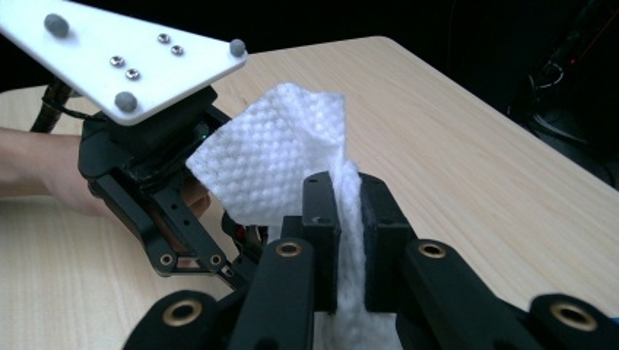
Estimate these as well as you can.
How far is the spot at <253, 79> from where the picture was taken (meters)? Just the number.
0.450
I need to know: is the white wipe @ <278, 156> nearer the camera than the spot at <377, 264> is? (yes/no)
No.
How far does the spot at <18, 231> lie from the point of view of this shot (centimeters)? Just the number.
25.4
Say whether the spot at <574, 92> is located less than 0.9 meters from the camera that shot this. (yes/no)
No.
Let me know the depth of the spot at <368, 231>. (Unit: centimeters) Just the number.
8.1
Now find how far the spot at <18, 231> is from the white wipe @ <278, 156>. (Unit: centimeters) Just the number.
26.7
